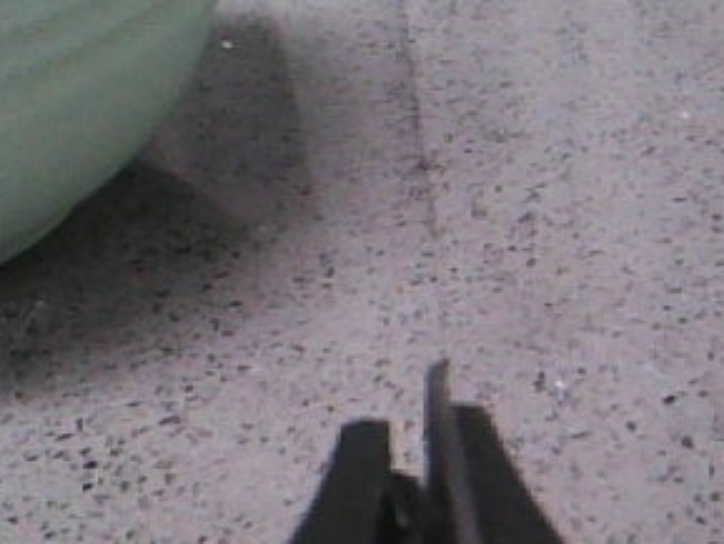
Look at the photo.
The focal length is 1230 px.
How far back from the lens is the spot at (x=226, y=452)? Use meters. That's 0.233 m.
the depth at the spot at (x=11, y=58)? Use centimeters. I'd estimate 22.3 cm.
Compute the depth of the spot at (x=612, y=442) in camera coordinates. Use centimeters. Its depth is about 22.1 cm.
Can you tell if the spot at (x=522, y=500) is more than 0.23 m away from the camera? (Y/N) N.
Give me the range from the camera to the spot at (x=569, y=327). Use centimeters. That's 24.9 cm.
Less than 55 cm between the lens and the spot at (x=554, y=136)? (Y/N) Y.
